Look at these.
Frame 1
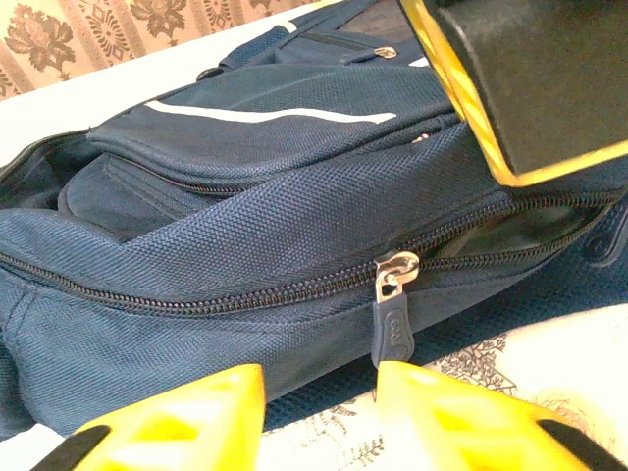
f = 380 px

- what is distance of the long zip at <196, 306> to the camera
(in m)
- 0.121 m
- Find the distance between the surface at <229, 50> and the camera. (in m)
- 0.432 m
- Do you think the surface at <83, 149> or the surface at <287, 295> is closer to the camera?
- the surface at <287, 295>
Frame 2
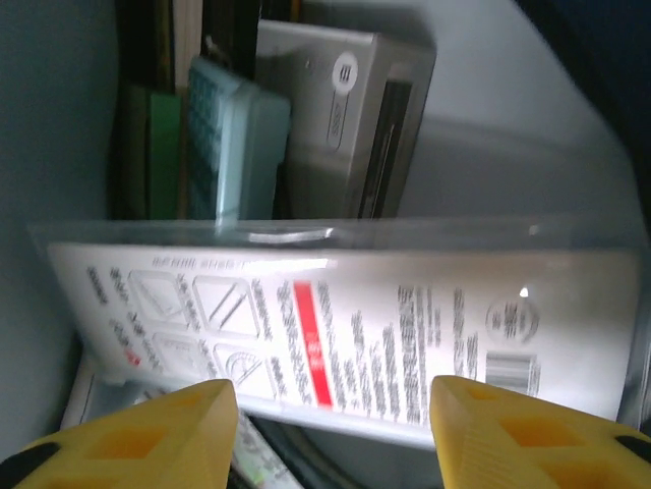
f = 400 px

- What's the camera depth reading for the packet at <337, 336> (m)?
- 0.131 m
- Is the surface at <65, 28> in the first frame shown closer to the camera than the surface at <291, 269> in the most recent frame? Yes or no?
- no
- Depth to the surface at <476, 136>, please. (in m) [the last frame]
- 0.159 m
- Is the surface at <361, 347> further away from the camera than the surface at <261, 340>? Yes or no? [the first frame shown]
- yes
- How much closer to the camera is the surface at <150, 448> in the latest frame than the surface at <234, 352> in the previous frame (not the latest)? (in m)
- 0.059 m
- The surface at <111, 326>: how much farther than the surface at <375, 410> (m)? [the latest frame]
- 0.038 m
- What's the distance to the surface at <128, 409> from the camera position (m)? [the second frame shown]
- 0.075 m
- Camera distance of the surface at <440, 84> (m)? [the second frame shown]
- 0.165 m
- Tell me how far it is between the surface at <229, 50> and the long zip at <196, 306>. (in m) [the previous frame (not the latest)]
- 0.392 m
